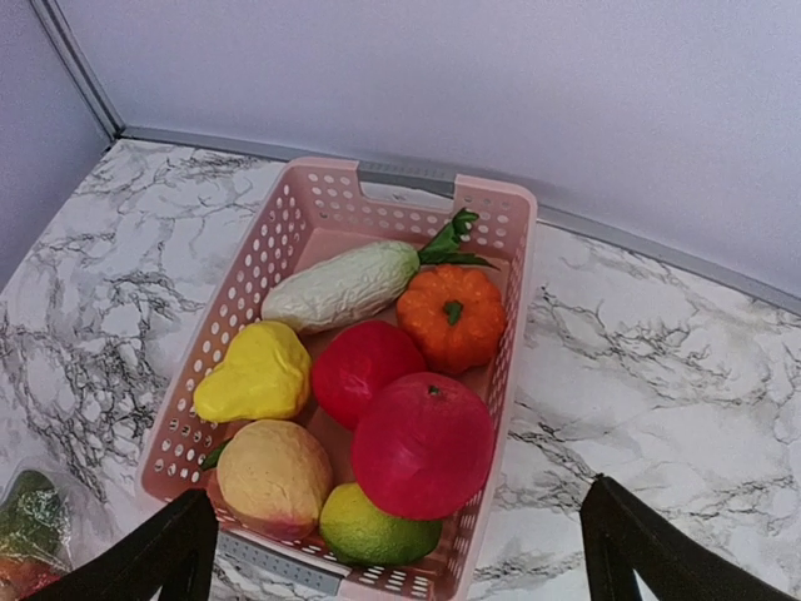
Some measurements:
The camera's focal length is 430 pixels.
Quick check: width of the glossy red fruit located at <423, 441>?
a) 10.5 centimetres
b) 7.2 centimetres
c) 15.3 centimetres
b) 7.2 centimetres
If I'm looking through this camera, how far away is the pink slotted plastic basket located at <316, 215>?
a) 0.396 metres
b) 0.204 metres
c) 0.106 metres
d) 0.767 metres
a) 0.396 metres
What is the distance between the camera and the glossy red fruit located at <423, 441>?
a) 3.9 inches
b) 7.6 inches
b) 7.6 inches
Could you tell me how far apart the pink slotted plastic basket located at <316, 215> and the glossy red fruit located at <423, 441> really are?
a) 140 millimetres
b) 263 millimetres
b) 263 millimetres
